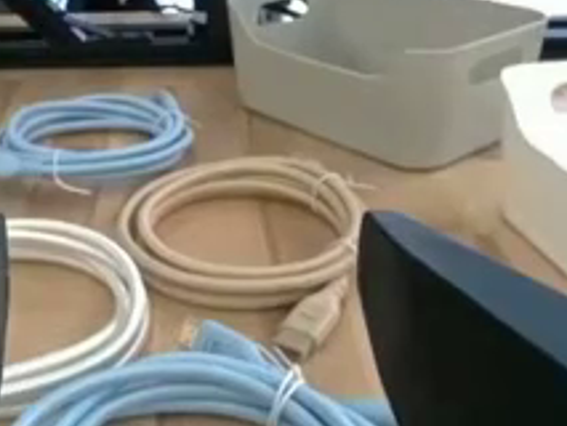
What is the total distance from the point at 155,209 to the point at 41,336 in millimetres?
125

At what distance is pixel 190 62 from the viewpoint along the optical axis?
0.757 meters

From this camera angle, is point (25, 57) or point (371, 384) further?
point (25, 57)

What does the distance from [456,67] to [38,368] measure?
1.042 ft

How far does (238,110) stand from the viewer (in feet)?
2.169

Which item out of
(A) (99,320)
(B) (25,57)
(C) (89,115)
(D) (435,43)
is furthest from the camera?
(B) (25,57)

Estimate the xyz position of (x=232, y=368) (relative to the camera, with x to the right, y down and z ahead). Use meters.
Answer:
(-0.021, 0.060, 0.350)

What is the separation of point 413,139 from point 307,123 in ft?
0.286

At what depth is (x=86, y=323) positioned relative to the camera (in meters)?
0.405

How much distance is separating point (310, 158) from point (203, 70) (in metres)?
0.203

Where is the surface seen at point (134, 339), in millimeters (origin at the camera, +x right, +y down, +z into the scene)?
(-66, 55, 384)

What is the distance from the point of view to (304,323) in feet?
1.348

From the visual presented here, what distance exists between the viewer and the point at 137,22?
0.796 metres

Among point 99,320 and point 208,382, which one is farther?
point 99,320

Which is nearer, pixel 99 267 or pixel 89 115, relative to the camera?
pixel 99 267

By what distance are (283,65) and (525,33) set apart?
0.157 meters

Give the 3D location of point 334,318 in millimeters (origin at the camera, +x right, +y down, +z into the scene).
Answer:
(21, 48, 421)

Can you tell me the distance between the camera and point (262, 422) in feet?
1.131

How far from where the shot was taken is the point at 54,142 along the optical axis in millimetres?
595

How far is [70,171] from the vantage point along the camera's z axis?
50.9cm

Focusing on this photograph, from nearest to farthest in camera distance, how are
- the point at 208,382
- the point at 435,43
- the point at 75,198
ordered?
1. the point at 208,382
2. the point at 75,198
3. the point at 435,43

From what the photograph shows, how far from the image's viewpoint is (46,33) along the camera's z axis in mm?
733

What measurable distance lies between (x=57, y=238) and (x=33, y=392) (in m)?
0.114
